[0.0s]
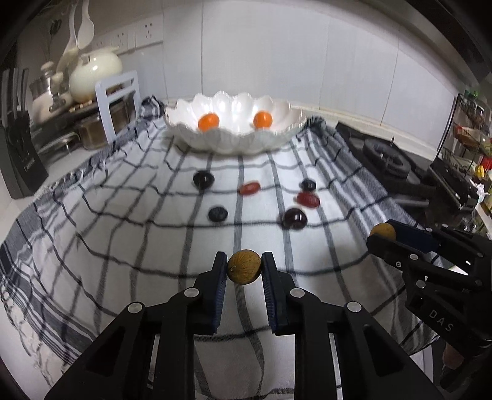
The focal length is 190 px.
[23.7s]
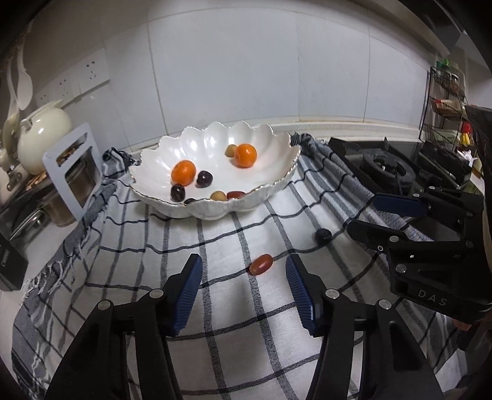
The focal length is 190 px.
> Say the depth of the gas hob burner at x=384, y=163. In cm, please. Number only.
27.3
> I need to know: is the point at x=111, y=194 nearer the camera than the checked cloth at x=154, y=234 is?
no
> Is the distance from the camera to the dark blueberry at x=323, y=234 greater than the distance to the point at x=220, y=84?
no
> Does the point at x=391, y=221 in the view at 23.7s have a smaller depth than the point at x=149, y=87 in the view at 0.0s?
yes
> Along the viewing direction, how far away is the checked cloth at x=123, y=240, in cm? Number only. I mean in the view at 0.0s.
18.8
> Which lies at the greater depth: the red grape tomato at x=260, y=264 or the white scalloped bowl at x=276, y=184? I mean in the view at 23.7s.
white scalloped bowl
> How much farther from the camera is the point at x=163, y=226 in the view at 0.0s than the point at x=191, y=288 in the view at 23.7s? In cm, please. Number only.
11.8
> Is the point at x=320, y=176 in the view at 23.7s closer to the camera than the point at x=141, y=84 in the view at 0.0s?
yes
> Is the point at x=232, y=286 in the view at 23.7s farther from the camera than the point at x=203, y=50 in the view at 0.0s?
no
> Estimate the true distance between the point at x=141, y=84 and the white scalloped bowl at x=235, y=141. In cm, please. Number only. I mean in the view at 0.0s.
41.5
